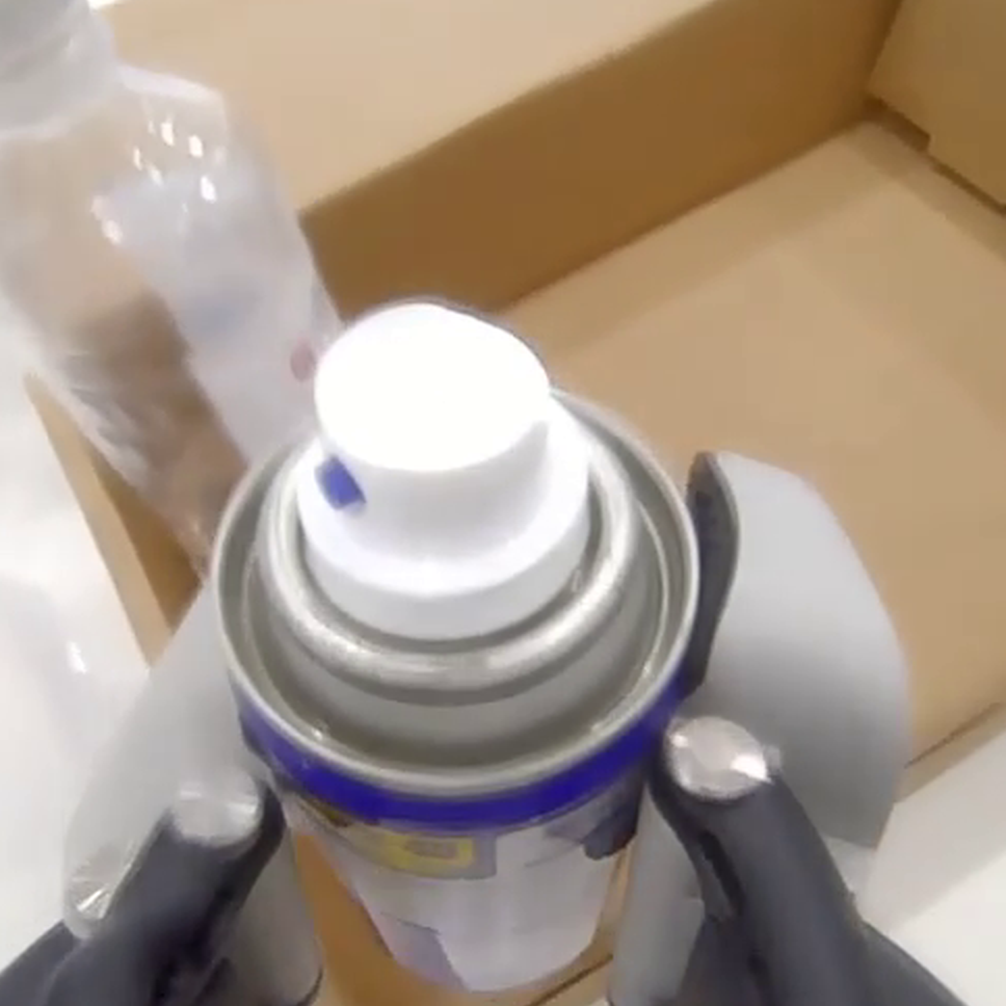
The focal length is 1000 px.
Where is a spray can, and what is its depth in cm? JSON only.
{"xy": [462, 583], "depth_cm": 7.0}
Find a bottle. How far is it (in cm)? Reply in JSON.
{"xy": [129, 225], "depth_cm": 17.3}
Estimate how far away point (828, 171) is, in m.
0.351
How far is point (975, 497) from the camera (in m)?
0.278
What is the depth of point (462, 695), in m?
0.074
